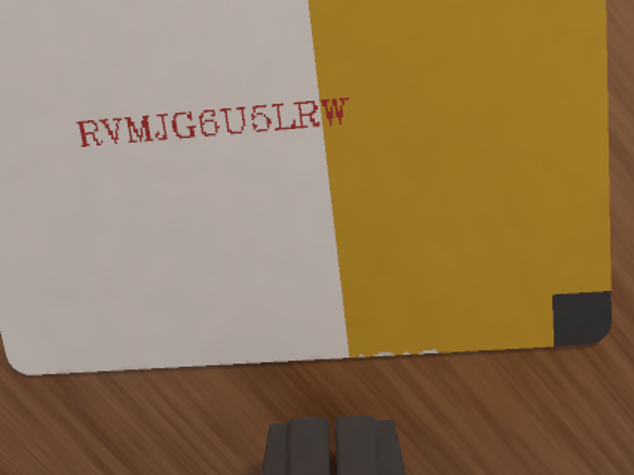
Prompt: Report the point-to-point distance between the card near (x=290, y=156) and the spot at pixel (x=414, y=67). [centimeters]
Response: 2.0 cm

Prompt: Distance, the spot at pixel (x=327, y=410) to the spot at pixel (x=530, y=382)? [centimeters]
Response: 2.9 cm

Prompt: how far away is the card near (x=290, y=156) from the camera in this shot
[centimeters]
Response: 11.9 cm

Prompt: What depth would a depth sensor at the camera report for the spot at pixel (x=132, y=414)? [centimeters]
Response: 13.6 cm

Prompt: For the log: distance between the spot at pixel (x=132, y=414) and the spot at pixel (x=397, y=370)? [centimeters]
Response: 4.0 cm

